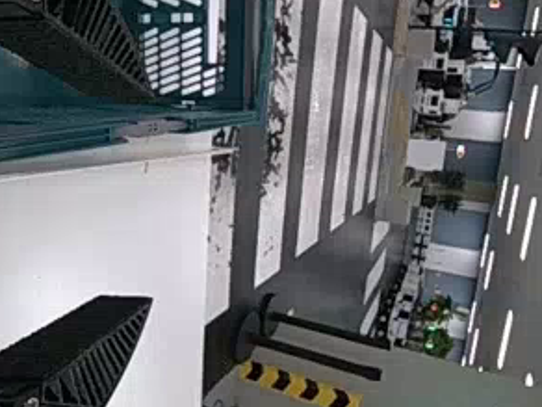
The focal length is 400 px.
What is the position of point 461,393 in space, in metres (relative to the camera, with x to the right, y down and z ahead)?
(1.208, 1.203, 2.486)

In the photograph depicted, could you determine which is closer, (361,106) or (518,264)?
(361,106)

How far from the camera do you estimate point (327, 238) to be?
416.3 cm

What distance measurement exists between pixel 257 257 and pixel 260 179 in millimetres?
522

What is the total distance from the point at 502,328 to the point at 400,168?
421.0 cm

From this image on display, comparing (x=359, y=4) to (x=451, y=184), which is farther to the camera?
(x=451, y=184)

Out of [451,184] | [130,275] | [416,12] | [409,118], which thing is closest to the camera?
[130,275]

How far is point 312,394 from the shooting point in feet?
7.96

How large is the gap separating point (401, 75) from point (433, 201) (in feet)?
26.35

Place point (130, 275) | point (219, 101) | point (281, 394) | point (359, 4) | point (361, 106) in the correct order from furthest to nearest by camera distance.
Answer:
point (361, 106)
point (359, 4)
point (281, 394)
point (130, 275)
point (219, 101)

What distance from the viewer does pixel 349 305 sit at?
577.1 cm

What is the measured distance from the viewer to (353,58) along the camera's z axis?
12.934ft

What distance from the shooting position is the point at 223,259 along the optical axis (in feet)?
7.36

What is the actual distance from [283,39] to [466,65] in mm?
8220

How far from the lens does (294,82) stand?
2726 millimetres

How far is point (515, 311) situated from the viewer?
7425 mm

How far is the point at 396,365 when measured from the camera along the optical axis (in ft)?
9.02

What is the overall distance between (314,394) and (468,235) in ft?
40.84

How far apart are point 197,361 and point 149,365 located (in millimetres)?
127

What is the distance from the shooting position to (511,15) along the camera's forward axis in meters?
11.39

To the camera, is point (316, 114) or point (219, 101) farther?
point (316, 114)

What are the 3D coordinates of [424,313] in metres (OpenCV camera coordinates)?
(3.908, 2.794, 10.065)

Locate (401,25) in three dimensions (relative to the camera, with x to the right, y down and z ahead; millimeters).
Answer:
(1909, -2604, 5714)
